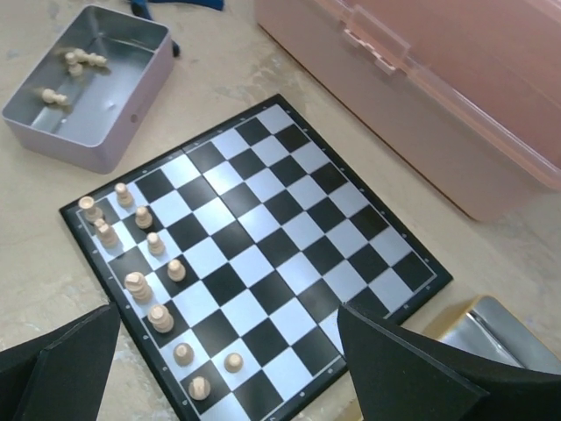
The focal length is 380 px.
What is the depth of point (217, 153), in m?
0.419
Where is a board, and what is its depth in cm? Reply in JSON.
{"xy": [291, 245], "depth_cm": 37.8}
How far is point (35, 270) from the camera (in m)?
0.368
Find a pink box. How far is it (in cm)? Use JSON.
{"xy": [466, 76], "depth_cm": 32.9}
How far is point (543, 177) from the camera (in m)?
0.315
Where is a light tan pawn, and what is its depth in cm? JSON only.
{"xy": [159, 316], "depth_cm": 29.4}
